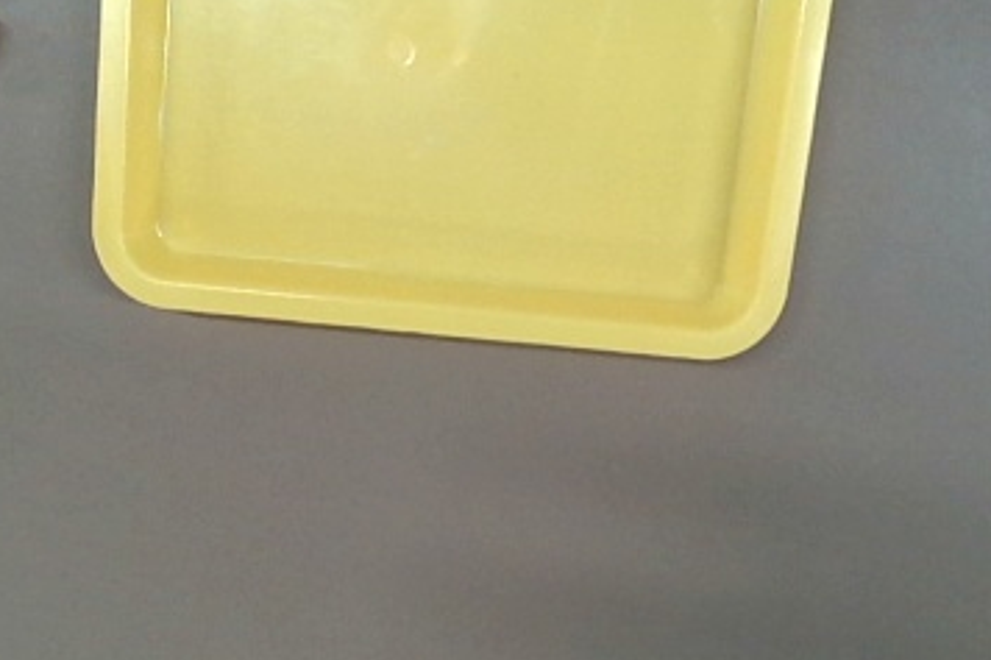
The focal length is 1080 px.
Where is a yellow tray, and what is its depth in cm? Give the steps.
Position in the image: (460, 45)
Endpoints: (103, 7), (819, 73)
Apparent span = √((819 - 103)² + (73 - 7)²) = 719 px
Real span ≈ 33.6 cm
Distance = focal length · real span / apparent span = 1080 · 33.6 / 719 = 50.5 cm
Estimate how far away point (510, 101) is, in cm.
52.9
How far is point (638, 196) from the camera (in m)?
0.54
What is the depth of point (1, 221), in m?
0.55
